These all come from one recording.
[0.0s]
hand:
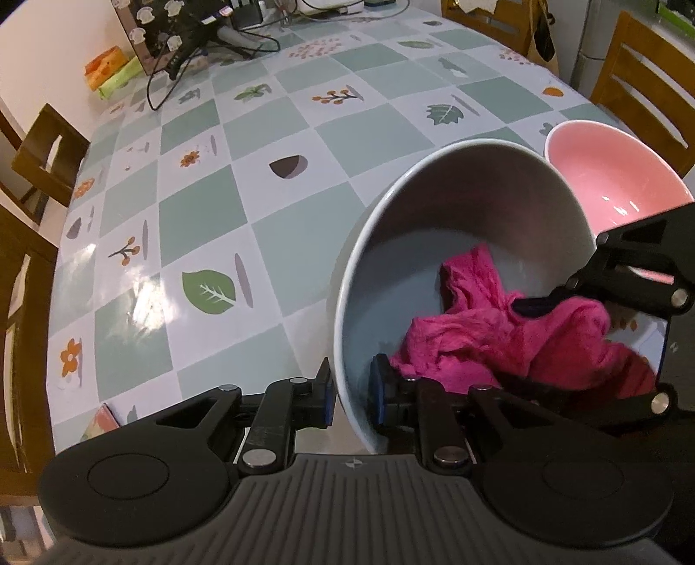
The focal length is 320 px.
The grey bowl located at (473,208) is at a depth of 16.6 centimetres.
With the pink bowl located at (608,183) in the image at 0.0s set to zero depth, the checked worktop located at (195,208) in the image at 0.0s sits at 7.6 centimetres.
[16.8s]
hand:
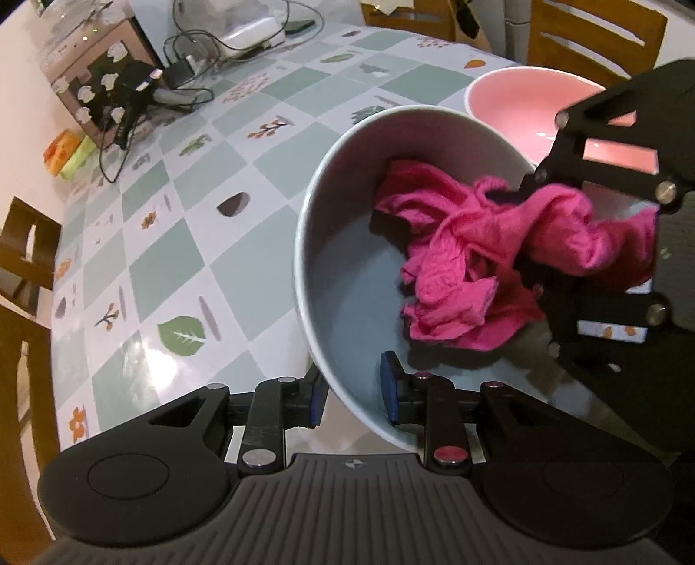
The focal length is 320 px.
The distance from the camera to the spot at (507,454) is 5.8 centimetres.
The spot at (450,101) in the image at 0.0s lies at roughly 33.9 centimetres from the camera.
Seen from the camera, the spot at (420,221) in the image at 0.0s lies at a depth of 16.3 centimetres.
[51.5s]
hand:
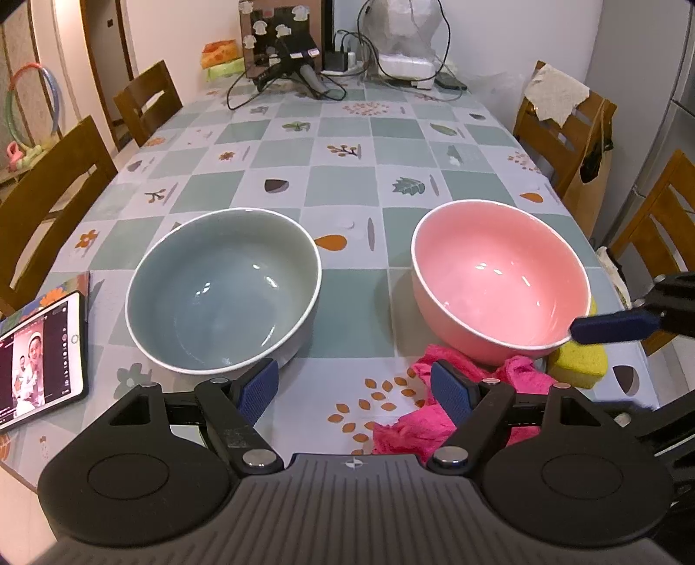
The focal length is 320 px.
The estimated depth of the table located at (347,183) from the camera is 43.6 centimetres.
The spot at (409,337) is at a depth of 28.6 centimetres.
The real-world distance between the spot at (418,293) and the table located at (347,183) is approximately 25.6 centimetres.
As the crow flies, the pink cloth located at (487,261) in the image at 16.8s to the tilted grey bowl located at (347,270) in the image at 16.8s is 6.8 centimetres.
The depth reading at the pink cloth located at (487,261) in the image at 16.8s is 14.7 centimetres.
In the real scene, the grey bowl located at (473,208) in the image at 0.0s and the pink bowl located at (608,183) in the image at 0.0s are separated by 18.9 centimetres, point to point.
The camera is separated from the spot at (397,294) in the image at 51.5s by 31.7 centimetres.
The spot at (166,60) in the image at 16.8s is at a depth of 55.5 centimetres.
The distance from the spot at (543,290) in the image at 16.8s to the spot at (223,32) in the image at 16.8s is 82.1 centimetres.
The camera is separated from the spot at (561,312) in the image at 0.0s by 11.9 centimetres.
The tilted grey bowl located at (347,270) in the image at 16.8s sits 15.9 centimetres from the camera.
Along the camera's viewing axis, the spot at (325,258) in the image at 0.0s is 25.3 centimetres out.
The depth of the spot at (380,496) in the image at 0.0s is 5.0 centimetres.
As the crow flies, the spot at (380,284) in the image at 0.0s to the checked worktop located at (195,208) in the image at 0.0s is 24.0 centimetres.
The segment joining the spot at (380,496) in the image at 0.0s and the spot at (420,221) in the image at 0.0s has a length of 13.7 centimetres.
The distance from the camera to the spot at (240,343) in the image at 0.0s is 22.8 centimetres.
